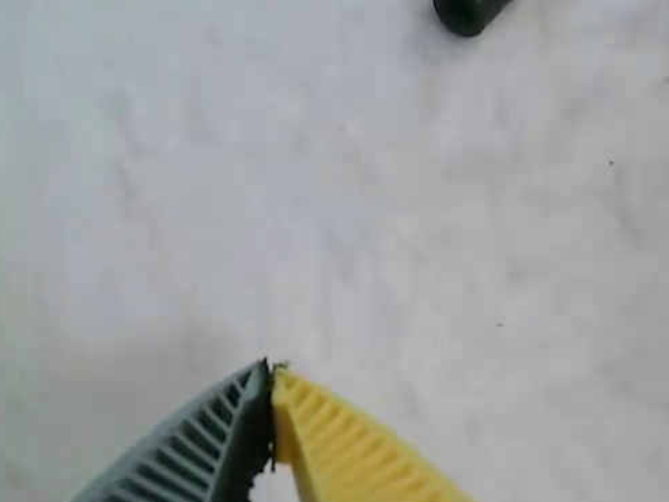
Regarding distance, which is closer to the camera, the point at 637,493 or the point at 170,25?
the point at 637,493

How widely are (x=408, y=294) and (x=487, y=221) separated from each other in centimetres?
2.9

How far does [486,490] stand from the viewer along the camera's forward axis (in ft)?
0.47

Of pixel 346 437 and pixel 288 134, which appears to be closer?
pixel 346 437

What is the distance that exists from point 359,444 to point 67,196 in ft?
0.36

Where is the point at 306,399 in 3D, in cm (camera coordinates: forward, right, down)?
(11.8, -0.5, 2.9)

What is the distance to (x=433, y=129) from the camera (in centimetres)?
17.2

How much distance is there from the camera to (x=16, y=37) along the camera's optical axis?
0.18m

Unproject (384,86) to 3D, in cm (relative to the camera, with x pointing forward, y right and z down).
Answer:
(17.7, 1.4, -4.7)

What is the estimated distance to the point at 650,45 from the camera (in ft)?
0.58

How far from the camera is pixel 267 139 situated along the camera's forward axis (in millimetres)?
172

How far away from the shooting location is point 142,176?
0.17 meters

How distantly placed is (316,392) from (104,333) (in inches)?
2.61

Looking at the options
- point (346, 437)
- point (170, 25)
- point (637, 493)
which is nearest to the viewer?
point (346, 437)

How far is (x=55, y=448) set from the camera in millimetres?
146

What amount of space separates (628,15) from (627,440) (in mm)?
118

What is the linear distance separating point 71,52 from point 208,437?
0.13m

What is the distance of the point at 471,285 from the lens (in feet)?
0.52

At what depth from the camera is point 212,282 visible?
0.16m

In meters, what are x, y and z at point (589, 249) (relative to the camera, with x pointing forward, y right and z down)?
(0.160, 0.065, 0.000)

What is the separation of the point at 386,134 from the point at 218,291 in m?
0.06

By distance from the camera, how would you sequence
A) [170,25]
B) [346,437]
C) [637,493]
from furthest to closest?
[170,25], [637,493], [346,437]

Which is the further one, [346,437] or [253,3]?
[253,3]
